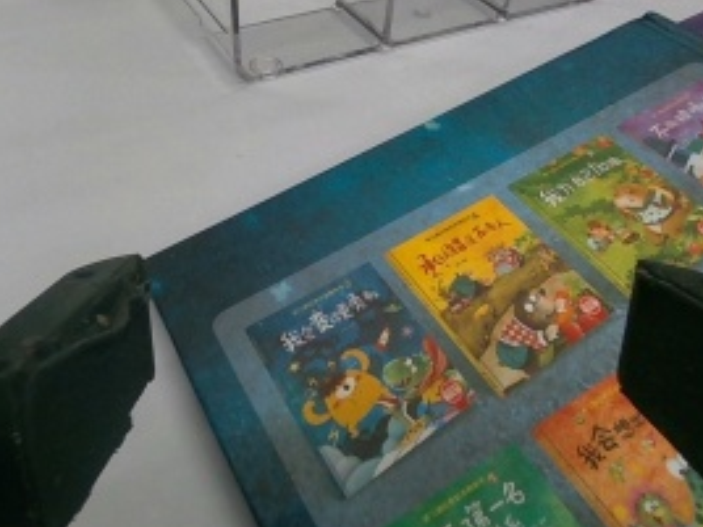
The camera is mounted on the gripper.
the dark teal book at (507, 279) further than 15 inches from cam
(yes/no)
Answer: No
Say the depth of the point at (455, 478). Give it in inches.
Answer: Looking through the camera, the point at (455, 478) is about 5.3 inches away.
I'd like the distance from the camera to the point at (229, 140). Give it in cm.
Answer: The distance between the lens and the point at (229, 140) is 22.8 centimetres.
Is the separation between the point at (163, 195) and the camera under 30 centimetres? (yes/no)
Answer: Yes
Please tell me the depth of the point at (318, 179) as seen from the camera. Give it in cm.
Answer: The point at (318, 179) appears at a camera distance of 19.5 centimetres.
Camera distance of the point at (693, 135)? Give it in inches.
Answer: The point at (693, 135) appears at a camera distance of 7.7 inches.
